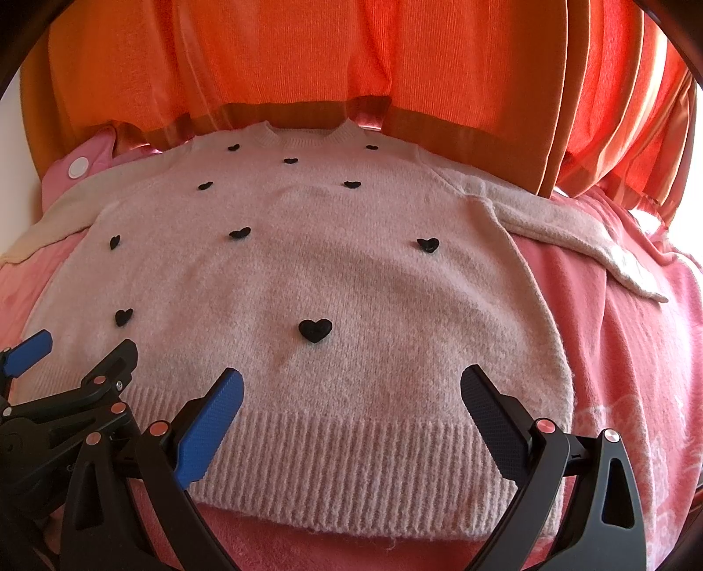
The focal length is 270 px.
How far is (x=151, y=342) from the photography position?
0.488 feet

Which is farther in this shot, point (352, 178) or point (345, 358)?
point (352, 178)

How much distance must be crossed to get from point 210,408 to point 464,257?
21.5 cm

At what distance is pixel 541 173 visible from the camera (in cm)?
33.3

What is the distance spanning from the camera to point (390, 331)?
0.168 meters

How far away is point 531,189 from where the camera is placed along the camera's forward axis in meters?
0.358

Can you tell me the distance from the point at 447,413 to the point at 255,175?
0.330m

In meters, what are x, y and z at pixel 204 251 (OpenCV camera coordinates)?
(-0.128, -0.034, 0.212)

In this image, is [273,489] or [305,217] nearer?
[273,489]

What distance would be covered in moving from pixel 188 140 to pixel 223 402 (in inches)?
21.66

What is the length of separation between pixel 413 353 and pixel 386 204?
169mm

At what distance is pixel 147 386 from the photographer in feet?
0.421

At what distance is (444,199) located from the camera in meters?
0.285

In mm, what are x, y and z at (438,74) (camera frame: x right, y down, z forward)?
(130, -319, 289)

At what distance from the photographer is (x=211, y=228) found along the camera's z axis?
234 millimetres

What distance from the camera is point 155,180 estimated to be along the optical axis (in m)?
0.319

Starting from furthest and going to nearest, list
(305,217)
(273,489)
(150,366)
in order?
(305,217) > (150,366) > (273,489)
